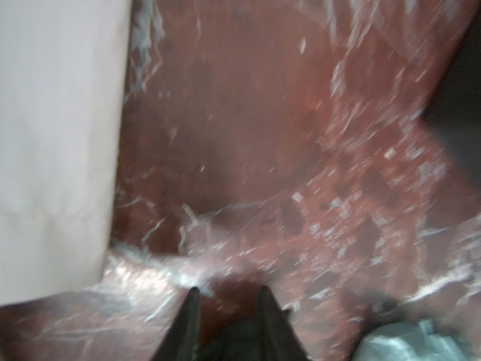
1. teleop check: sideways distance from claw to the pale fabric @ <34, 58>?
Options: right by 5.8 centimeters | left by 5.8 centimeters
left by 5.8 centimeters
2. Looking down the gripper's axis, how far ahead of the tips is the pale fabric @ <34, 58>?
0.7 centimeters
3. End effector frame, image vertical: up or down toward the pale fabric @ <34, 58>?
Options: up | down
up
